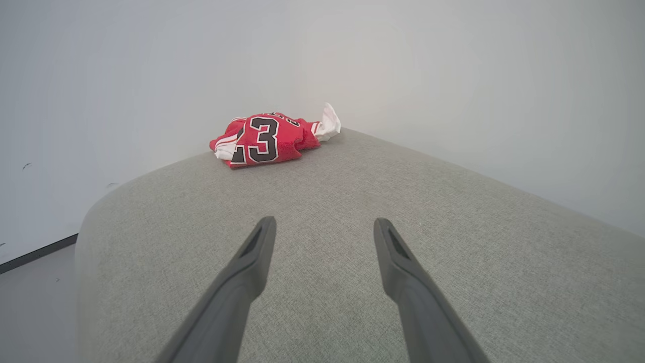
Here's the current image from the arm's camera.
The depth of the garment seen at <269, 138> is 379mm.
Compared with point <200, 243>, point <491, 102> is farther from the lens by 202mm.
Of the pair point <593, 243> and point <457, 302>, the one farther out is point <593, 243>.
